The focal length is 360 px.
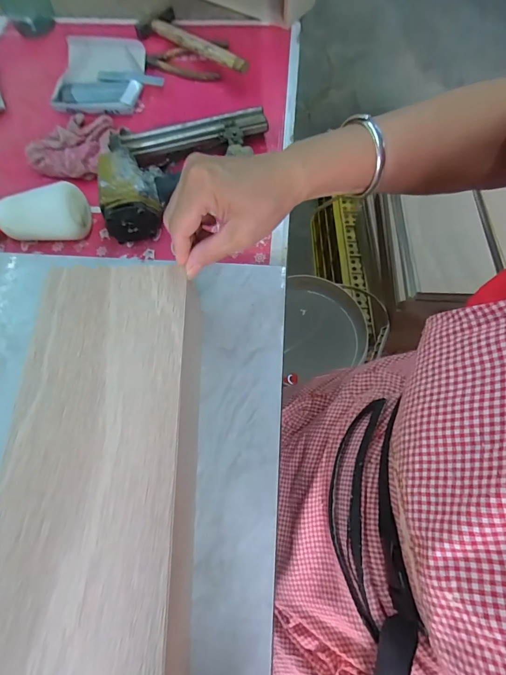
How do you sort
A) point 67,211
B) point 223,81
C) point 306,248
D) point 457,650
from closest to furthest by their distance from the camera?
point 457,650 < point 67,211 < point 223,81 < point 306,248

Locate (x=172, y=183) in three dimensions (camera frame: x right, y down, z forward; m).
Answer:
(-0.097, -0.184, 0.430)

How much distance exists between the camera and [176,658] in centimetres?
27.9

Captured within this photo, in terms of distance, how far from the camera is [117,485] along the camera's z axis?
25.1 centimetres

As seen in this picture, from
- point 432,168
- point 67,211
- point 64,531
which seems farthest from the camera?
point 67,211

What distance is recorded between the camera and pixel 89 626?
0.219m

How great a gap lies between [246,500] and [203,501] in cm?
3.9

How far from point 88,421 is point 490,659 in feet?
0.860

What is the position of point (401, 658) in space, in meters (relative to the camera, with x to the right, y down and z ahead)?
(0.108, 0.233, 0.260)

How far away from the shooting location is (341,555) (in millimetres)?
315

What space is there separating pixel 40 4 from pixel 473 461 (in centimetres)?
91.3

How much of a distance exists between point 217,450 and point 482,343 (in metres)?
0.241

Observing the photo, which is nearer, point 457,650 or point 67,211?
point 457,650

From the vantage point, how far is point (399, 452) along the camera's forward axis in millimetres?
215

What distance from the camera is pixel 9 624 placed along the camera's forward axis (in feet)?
0.726

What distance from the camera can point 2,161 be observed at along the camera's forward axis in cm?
52.0

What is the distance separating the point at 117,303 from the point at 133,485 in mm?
145

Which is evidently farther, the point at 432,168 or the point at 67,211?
the point at 67,211

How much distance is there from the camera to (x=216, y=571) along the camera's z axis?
1.011 feet

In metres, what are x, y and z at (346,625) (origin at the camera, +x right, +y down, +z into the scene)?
(0.082, 0.252, 0.315)

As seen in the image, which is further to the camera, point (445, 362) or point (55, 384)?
point (55, 384)

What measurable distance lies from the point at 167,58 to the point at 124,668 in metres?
0.759

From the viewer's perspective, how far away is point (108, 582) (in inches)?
8.95
